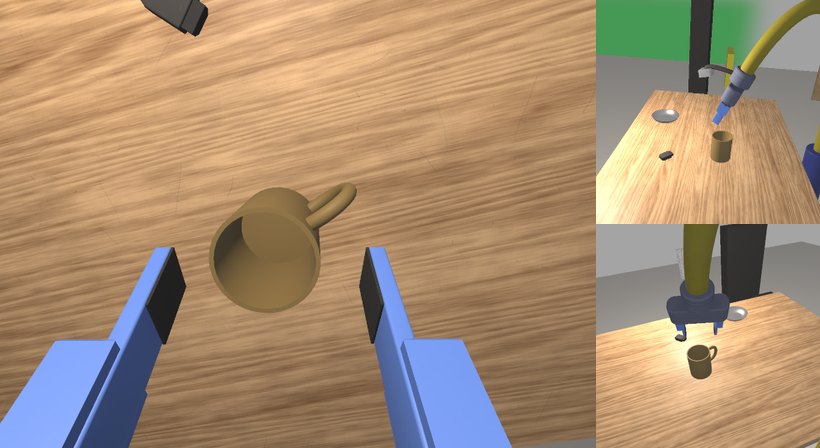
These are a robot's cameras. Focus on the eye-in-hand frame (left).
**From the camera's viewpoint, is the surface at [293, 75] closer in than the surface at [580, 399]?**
yes

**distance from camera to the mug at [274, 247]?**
Looks like 27.2 centimetres.

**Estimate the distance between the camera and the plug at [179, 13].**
About 22.1 centimetres from the camera.

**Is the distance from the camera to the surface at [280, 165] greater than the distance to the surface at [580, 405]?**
no

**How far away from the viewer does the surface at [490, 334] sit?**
28.7 centimetres or so.

